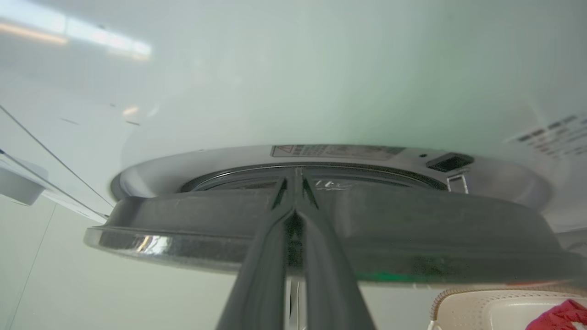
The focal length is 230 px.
| camera-to-point at (440, 304) distance | 44.9 cm |
| camera-to-point at (501, 314) distance | 44.5 cm |
| camera-to-point at (472, 300) distance | 45.8 cm |
| point-to-point distance the point at (472, 300)–the point at (501, 314) | 6.7 cm |
